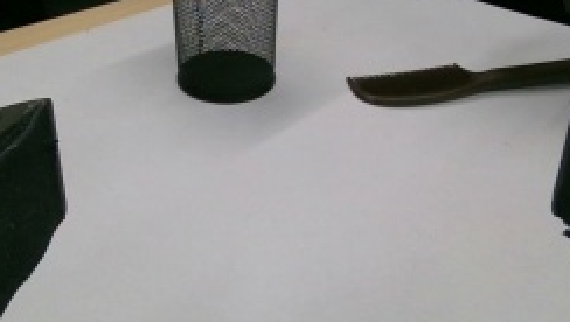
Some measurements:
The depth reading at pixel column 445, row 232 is 30 centimetres.
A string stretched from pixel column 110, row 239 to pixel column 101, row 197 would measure 4 centimetres.
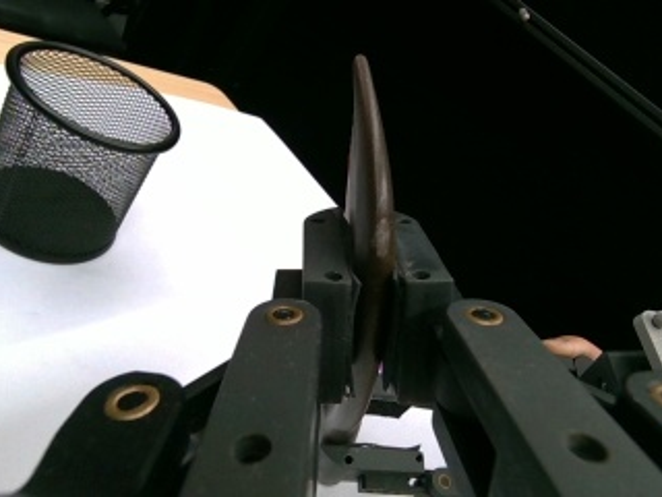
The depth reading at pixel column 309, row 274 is 9 centimetres.
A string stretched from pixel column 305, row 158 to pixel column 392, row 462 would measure 133 centimetres.
